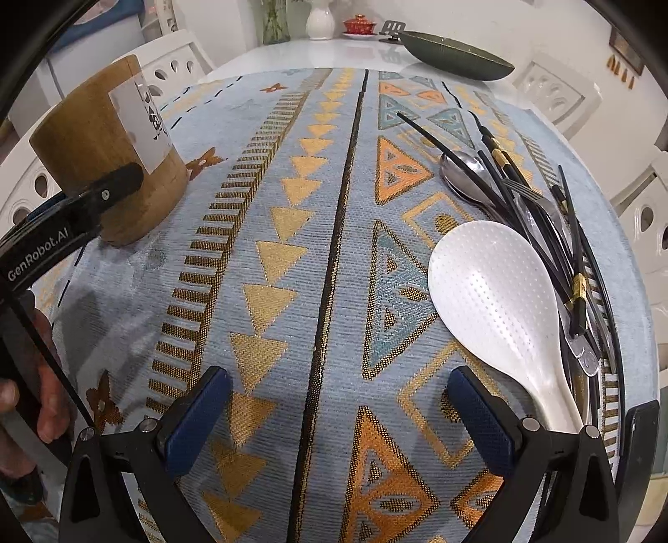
sensor-to-surface at (343, 251) distance	135 millimeters
depth to the surface at (368, 458)	93 millimeters
the surface at (480, 346)/the surface at (399, 200) closer to camera	the surface at (480, 346)
camera depth of the surface at (421, 139)	185 millimeters
depth at the surface at (184, 102)	278 millimeters
real distance the surface at (343, 251) to the surface at (480, 346)	85 millimeters
camera-to-surface at (244, 239) distance	139 millimeters
the surface at (368, 458) distance from the surface at (399, 200)	145 millimeters
